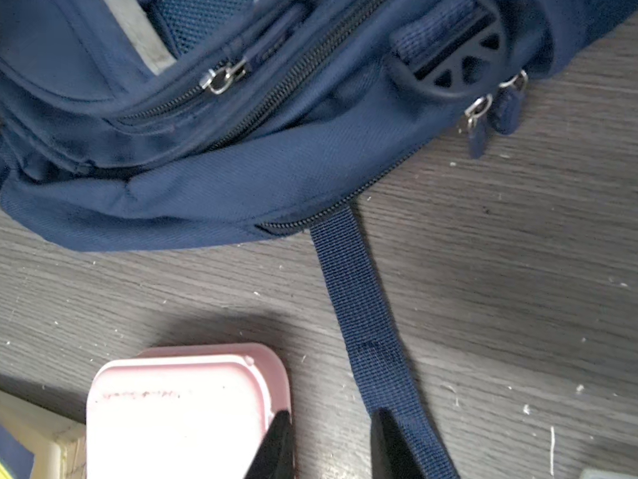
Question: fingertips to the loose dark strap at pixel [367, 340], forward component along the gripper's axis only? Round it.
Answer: 0.06 meters.

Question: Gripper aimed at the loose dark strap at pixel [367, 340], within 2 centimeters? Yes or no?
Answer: No.

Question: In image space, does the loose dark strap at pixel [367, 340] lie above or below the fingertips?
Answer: Above.

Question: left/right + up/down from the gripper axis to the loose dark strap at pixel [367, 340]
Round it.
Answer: Right by 0.01 meters, then down by 0.03 meters.

